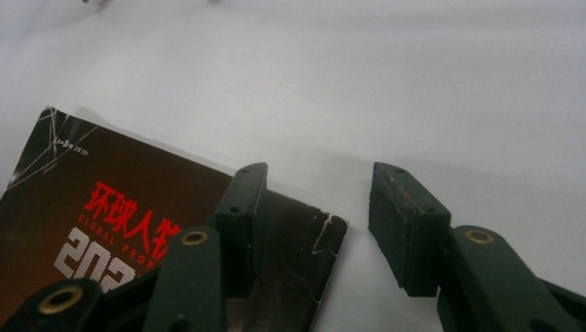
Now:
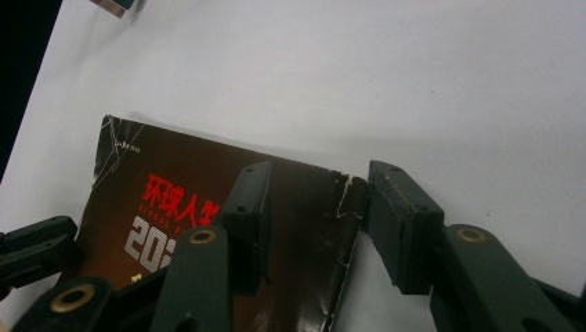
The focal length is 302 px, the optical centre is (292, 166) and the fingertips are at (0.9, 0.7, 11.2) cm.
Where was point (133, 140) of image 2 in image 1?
[80, 140]
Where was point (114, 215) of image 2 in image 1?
[42, 223]
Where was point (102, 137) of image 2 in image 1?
[38, 131]
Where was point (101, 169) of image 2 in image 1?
[27, 166]
